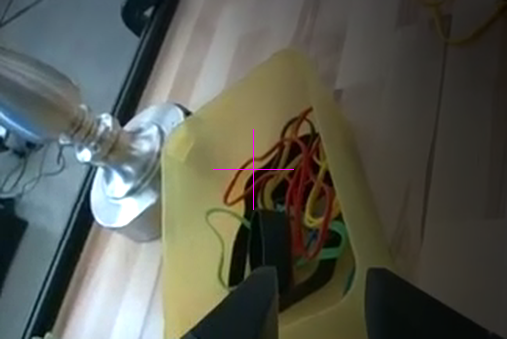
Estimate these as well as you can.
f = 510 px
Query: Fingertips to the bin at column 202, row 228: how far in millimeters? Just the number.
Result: 258
